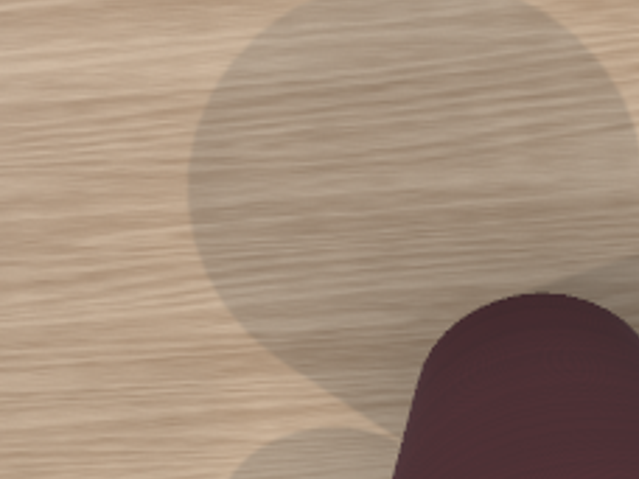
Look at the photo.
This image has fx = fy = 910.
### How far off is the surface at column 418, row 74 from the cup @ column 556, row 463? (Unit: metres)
Estimated: 0.096 m.

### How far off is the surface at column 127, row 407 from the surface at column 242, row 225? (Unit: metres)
Estimated: 0.063 m.

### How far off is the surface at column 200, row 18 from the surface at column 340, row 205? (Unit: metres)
Estimated: 0.055 m.

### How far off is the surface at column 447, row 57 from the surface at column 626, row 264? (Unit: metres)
Estimated: 0.069 m.

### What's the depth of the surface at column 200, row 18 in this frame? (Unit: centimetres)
The camera is 20.6 cm from the surface at column 200, row 18.

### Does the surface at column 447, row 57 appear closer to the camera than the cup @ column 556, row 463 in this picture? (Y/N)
N.

